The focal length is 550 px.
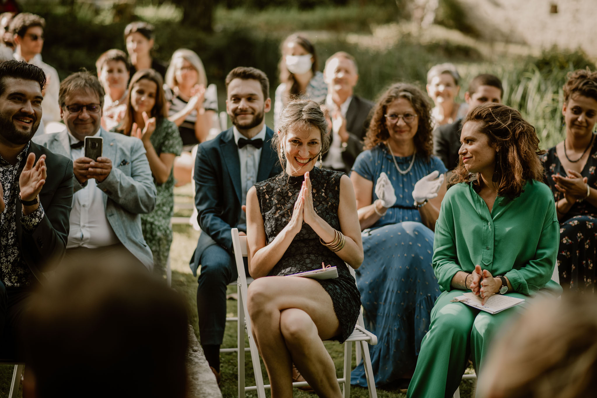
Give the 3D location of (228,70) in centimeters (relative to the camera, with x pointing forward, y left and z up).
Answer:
(1580, 201, 367)

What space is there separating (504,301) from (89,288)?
7.58ft

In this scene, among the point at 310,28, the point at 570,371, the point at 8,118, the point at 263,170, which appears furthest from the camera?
the point at 310,28

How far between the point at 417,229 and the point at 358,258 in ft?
2.78

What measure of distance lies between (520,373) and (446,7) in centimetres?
1840

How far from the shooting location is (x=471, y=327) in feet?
9.36

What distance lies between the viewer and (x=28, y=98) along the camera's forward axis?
3.04 metres

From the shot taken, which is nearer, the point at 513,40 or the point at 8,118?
the point at 8,118

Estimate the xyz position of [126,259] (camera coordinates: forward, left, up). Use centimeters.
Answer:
(114, 35, -12)

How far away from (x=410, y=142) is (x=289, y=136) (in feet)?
4.49

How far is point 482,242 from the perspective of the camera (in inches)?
120

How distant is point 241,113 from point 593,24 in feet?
37.4

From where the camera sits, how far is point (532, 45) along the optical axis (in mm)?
14875

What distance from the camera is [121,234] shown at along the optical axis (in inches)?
142

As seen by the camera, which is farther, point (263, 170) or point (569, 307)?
point (263, 170)

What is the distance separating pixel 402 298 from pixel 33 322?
2959 mm

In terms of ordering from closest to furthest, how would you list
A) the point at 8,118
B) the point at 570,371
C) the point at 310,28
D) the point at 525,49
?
the point at 570,371
the point at 8,118
the point at 525,49
the point at 310,28

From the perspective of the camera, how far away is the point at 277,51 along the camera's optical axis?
15.8 metres

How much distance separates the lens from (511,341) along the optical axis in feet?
3.56

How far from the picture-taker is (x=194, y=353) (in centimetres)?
329

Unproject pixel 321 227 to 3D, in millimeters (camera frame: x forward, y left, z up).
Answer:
(3025, -125, -158)

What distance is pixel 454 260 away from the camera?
10.4 ft

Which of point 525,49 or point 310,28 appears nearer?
point 525,49
